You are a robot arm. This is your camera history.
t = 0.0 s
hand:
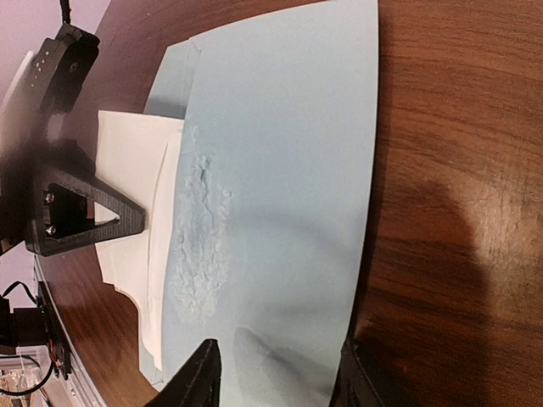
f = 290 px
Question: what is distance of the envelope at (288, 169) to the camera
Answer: 11.2 cm from the camera.

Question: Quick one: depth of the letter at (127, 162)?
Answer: 14.9 cm from the camera.

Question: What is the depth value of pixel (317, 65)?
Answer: 11.1 cm from the camera.

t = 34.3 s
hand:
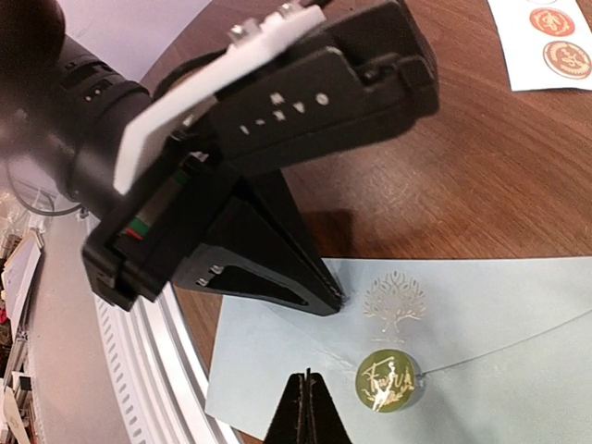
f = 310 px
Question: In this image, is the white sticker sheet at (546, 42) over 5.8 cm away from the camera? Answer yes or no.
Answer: yes

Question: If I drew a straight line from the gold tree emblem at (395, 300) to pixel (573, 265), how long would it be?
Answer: That's roughly 8.7 cm.

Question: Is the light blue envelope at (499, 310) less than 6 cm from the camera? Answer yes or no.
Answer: no

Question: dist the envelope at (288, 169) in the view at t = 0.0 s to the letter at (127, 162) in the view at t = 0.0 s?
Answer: Just about 9.7 cm.

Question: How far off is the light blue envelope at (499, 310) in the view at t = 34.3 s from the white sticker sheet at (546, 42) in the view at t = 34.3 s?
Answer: ~16.4 cm

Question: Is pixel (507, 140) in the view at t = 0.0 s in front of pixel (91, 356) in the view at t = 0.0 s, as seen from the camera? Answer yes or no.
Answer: yes

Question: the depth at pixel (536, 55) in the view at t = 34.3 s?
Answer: Somewhere near 13.3 cm.

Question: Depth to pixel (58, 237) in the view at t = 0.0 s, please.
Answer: 14.4 cm from the camera.

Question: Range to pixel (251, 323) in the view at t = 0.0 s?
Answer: 11.4 cm from the camera.

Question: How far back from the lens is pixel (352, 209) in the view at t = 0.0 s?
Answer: Roughly 9.7 cm.

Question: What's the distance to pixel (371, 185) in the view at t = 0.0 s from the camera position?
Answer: Estimated at 9.7 cm.

